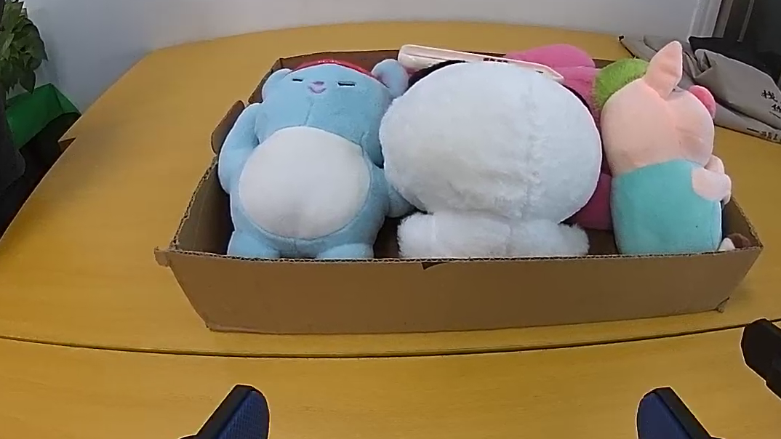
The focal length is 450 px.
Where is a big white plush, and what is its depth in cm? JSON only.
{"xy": [494, 150], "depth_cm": 26.9}
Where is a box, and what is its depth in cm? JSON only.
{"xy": [385, 294], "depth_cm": 28.4}
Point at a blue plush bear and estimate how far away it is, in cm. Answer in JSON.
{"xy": [299, 163], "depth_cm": 29.8}
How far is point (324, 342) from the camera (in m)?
0.315
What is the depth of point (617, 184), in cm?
33.7
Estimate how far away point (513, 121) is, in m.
0.269
